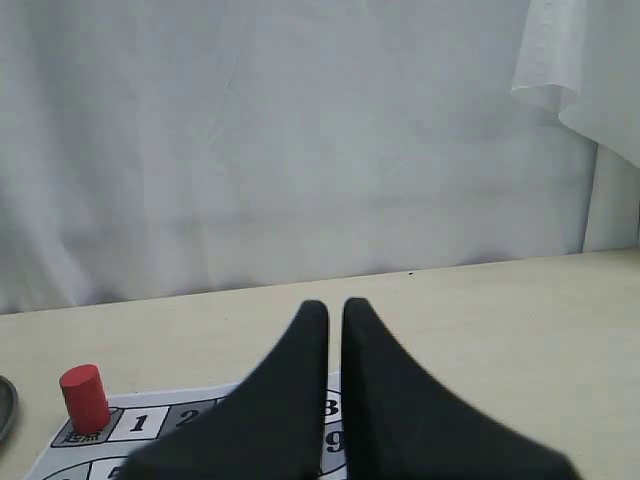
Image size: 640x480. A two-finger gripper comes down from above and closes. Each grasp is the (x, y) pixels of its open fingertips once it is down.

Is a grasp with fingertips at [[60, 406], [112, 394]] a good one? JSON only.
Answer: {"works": true}

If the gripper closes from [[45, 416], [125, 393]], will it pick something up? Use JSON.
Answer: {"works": true}

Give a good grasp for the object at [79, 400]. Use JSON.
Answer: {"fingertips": [[54, 414], [116, 390]]}

